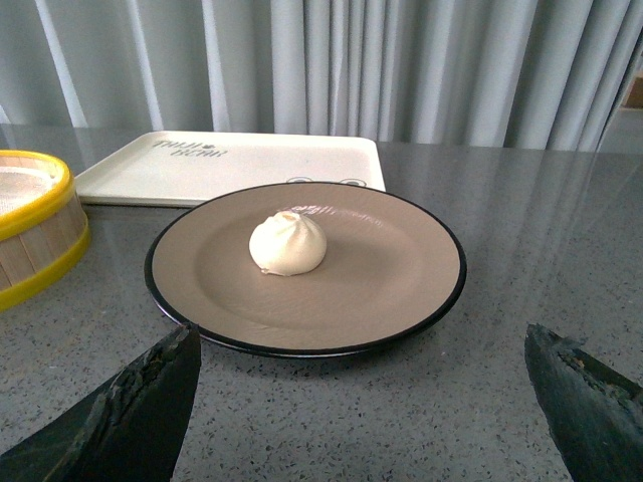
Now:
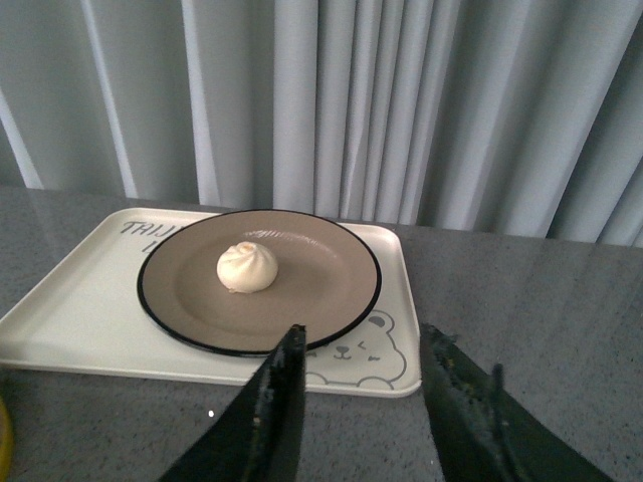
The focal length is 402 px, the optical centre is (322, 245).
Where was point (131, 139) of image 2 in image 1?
[158, 76]
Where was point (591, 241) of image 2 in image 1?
[541, 148]
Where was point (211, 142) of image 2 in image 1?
[223, 73]
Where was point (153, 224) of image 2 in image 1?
[177, 141]
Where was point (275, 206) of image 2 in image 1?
[276, 130]
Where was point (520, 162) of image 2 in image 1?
[476, 81]
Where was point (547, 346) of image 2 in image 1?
[484, 198]
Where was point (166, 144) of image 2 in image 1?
[186, 82]
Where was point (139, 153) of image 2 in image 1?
[165, 89]
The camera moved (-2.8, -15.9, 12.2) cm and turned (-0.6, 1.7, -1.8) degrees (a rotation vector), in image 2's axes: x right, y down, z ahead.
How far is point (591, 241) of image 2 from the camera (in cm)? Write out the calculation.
In image 1: (541, 148)
Lens distortion: small
Without the rotation = (541, 148) rotated by (0.6, -1.7, 1.8) degrees = (529, 152)
Disparity in y = 152 - 241 = -89 px
Pixels from centre = 152 - 245 = -93 px
Depth = (focal length * move down - pixels from centre * move ahead) / disparity = (402 * (-15.9) - (-93) * 12.2) / (-89) = (-6391.8 - (-1134.6)) / (-89) = -5257.2 / (-89) = 59.1 cm
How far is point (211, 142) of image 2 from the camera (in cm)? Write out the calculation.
In image 1: (223, 73)
Lens distortion: small
Without the rotation = (223, 73) rotated by (0.6, -1.7, 1.8) degrees = (215, 63)
Disparity in y = 63 - 142 = -79 px
Pixels from centre = 63 - 245 = -182 px
Depth = (focal length * move down - pixels from centre * move ahead) / disparity = (402 * (-15.9) - (-182) * 12.2) / (-79) = (-6391.8 - (-2220.4)) / (-79) = -4171.4 / (-79) = 52.8 cm
